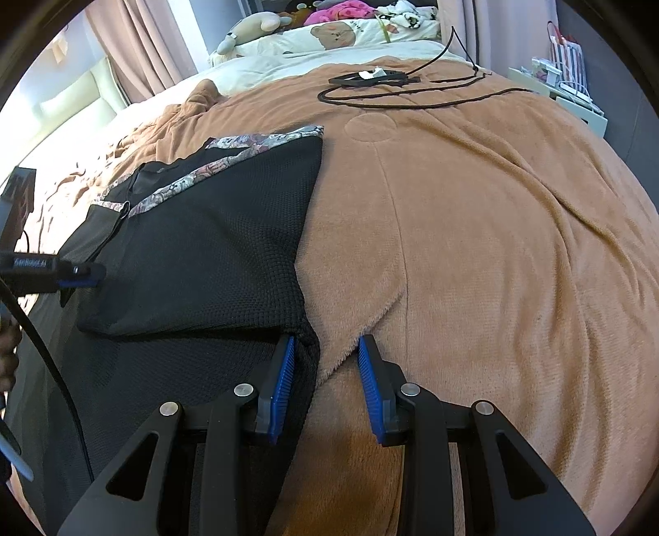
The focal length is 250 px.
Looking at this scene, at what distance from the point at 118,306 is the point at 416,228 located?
241mm

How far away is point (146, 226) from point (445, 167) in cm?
28.5

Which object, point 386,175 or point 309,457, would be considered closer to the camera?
point 309,457

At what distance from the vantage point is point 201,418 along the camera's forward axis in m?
0.06

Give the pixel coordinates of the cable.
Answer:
[370, 81]

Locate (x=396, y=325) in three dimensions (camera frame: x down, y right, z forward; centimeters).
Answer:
(2.5, 3.2, 12.0)

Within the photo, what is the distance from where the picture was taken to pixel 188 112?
0.44 metres

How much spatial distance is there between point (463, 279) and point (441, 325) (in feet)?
0.10

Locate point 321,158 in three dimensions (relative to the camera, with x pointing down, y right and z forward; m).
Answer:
(-0.096, -0.006, 0.200)

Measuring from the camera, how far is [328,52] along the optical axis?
2.781ft

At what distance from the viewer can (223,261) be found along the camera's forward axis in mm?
155

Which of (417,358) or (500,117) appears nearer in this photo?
(417,358)

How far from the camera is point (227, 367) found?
0.388ft

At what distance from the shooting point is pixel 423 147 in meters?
0.19

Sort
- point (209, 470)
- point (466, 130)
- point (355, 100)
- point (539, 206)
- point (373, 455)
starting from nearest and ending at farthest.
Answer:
point (209, 470), point (373, 455), point (539, 206), point (466, 130), point (355, 100)

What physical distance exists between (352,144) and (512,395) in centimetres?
22.3

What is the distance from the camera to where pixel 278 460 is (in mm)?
93

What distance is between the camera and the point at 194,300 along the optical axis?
14.3 centimetres
